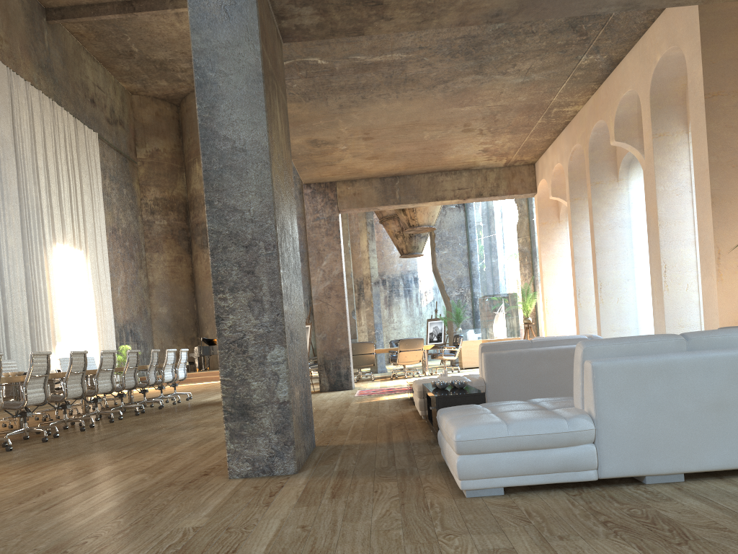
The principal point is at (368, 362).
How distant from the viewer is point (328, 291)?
11.7 m

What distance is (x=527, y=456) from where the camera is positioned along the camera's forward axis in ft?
10.1

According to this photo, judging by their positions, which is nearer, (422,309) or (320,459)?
(320,459)

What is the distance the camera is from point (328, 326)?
11.7m

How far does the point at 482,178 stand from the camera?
1159 centimetres

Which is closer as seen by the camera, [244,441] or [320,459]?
[244,441]

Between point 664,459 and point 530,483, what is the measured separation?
653 mm

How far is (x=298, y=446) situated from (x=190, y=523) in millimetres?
1261

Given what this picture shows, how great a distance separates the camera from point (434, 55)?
6852 mm

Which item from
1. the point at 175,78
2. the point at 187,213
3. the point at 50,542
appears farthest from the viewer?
the point at 187,213

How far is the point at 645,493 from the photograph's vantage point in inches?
115

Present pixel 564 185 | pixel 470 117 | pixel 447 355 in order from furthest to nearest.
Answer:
1. pixel 447 355
2. pixel 564 185
3. pixel 470 117

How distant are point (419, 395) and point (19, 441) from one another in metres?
4.72

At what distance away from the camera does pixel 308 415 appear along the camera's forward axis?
489 cm

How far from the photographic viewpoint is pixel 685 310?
267 inches

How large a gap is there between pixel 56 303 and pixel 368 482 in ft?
55.1

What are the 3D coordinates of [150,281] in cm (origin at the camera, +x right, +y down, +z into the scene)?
(-879, -326, 2554)

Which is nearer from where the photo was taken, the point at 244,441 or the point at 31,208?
the point at 244,441

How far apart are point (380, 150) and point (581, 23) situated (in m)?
4.12

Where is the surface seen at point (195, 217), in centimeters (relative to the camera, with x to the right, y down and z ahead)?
(-712, -596, 2602)

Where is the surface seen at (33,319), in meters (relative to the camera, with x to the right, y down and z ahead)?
(-8.72, -1.11, 16.46)

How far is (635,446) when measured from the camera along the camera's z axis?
3.06 m

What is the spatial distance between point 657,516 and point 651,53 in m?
5.85
